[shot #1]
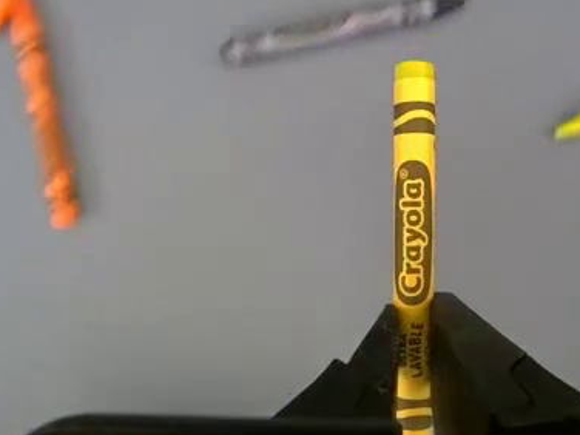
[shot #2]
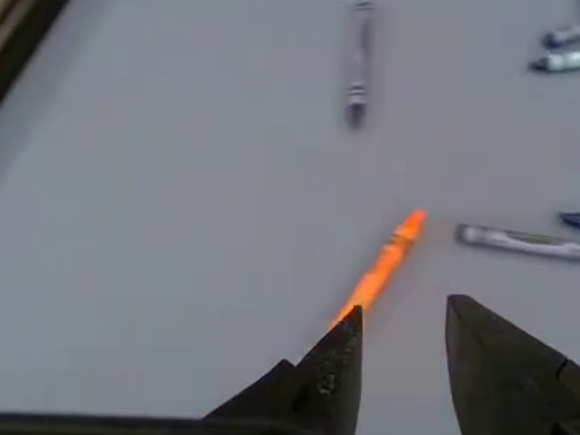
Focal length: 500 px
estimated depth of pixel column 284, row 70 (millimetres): 284
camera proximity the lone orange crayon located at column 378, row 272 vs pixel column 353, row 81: lone orange crayon located at column 378, row 272
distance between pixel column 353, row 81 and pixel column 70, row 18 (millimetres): 177
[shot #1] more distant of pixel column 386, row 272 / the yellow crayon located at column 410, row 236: pixel column 386, row 272
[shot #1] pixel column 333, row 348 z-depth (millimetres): 215
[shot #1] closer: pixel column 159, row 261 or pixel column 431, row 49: pixel column 431, row 49
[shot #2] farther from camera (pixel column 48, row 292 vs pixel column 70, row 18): pixel column 70, row 18
